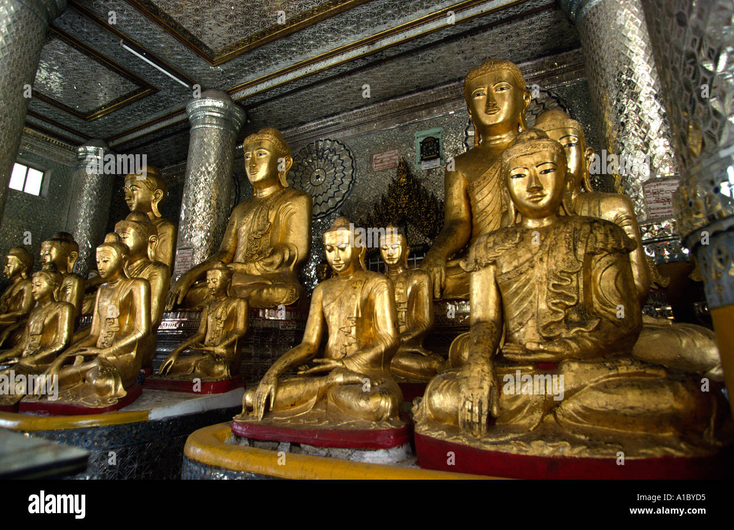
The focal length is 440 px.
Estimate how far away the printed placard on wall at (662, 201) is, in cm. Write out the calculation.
Edge pixels: (660, 177), (660, 220)
Real size ≈ 27.3 cm
Size in the image = 220 − 177 = 43 px
Distance = focal length × real size ÷ size in the image = 440 × 27.3 ÷ 43 = 279.3 cm
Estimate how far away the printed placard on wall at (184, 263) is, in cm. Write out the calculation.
Edge pixels: (181, 248), (176, 281)
Real size ≈ 38.9 cm
Size in the image = √((181 − 176)² + (281 − 248)²) = 33 px
Distance = focal length × real size ÷ size in the image = 440 × 38.9 ÷ 33 = 518.7 cm
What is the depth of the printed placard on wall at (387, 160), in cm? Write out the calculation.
Edge pixels: (372, 163), (398, 157)
Real size ≈ 34.3 cm
Size in the image = √((398 − 372)² + (163 − 157)²) = 27 px
Distance = focal length × real size ÷ size in the image = 440 × 34.3 ÷ 27 = 559.0 cm
